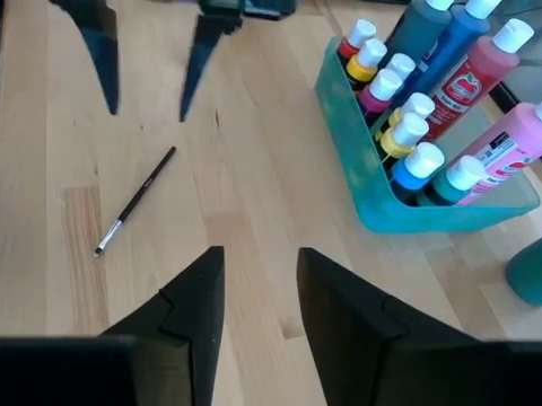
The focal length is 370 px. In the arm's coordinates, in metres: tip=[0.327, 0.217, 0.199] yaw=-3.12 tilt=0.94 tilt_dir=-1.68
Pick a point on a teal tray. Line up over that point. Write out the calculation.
Teal tray: at (386, 215)
Going straight down, the gripper lands at: (192, 368)
Offset right in the picture ≈ 0.182 m
Offset up in the picture ≈ 0.142 m
Picture right, in the arm's axes = (cos(yaw), sin(yaw)) = (cos(-3.12), sin(-3.12)) = (-1.000, -0.022)
Picture up, in the arm's axes = (-sin(yaw), cos(yaw)) = (0.022, -1.000)
Move = offset right × picture right + offset up × picture up = 0.182 × (-1.000, -0.022) + 0.142 × (0.022, -1.000) = (-0.179, -0.146) m
New position = tip + move = (0.327, 0.217) + (-0.179, -0.146) = (0.148, 0.071) m
Distance to move = √((-0.179)² + (-0.146)²) = 0.231 m
Lined up before moving (within 0.02 m)? 0.231 ≥ 0.02, so no
